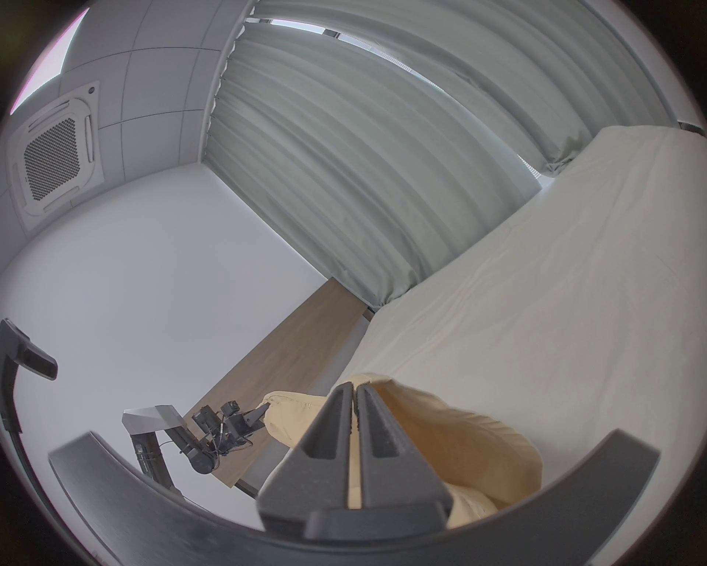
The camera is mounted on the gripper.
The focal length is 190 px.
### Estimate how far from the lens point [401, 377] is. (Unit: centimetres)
approximately 61.1 centimetres

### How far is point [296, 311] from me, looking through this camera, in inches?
approximately 49.5 inches

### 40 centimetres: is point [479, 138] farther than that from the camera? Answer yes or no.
yes

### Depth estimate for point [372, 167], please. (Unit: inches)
approximately 40.0 inches

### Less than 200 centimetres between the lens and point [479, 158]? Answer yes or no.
yes

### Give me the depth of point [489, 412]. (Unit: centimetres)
approximately 27.2 centimetres

